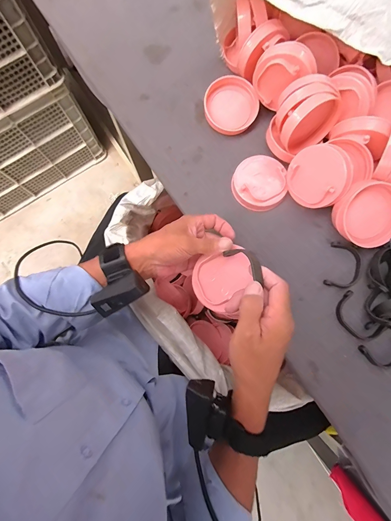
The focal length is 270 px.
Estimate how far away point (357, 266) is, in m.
0.443
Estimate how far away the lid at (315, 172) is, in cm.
43.2
